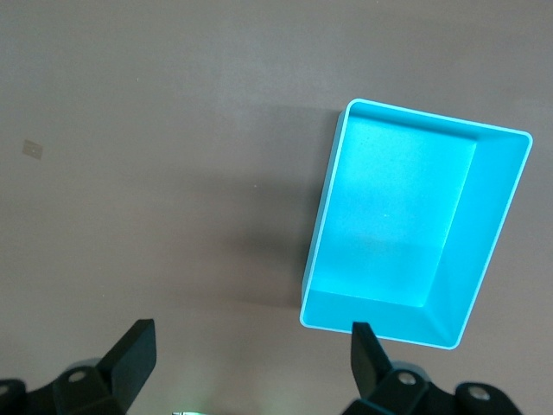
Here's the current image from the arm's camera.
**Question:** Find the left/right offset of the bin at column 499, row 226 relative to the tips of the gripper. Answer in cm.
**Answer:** 30.8 centimeters to the right.

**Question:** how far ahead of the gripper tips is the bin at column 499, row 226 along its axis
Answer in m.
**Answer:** 0.277 meters.

